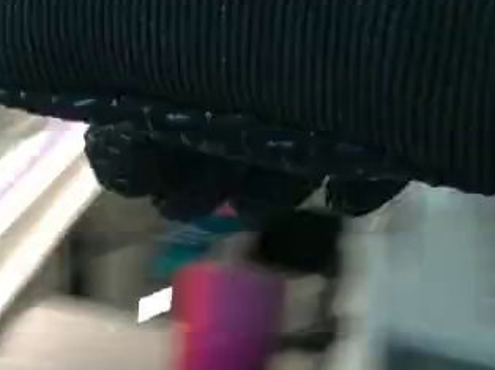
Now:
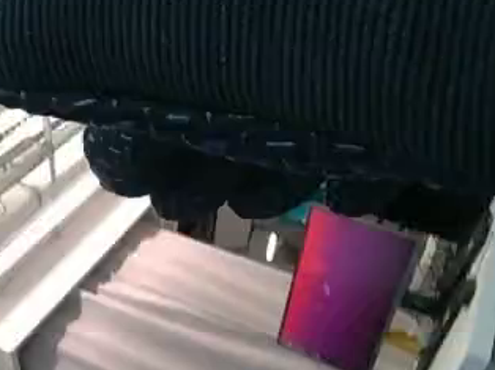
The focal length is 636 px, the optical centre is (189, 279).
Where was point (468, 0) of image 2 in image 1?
on the gripper
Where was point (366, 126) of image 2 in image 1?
on the gripper
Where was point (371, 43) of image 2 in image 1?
on the gripper
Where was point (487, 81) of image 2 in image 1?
on the gripper
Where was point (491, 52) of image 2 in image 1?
on the gripper
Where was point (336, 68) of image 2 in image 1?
on the gripper
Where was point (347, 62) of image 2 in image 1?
on the gripper
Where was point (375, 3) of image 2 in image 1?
on the gripper
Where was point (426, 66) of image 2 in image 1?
on the gripper
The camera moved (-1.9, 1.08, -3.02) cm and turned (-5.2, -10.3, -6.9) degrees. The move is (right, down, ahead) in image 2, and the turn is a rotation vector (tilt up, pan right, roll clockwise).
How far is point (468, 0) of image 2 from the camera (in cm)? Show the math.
In image 1: it moves with the camera, so can't triangulate
Depth by eye ≈ 5.8 cm
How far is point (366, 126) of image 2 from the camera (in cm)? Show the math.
In image 1: it moves with the camera, so can't triangulate
Depth by eye ≈ 6.6 cm
